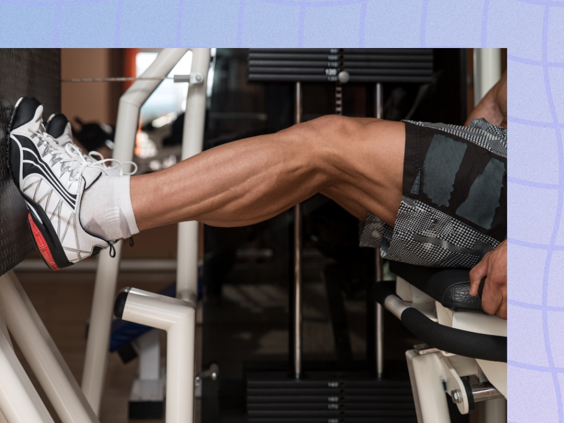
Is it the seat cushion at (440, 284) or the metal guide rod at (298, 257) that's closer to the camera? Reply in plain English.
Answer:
The nearer one is the seat cushion.
